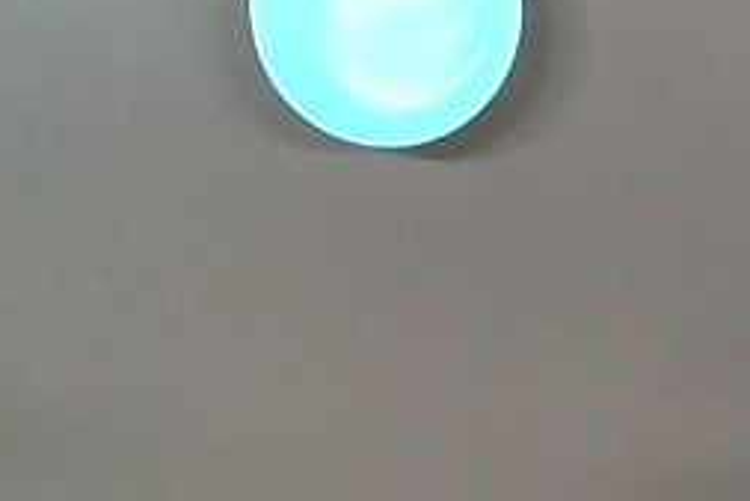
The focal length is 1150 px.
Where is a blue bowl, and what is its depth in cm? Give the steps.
Location: (386, 10)
Edges: (247, 10), (523, 10)
Size in pixels = 523 − 247 = 276 px
Actual size ≈ 12.2 cm
Depth = focal length × actual size / size in pixels = 1150 × 12.2 / 276 = 50.8 cm
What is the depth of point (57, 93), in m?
0.55
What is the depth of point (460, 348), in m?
0.56
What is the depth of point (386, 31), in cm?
53.6
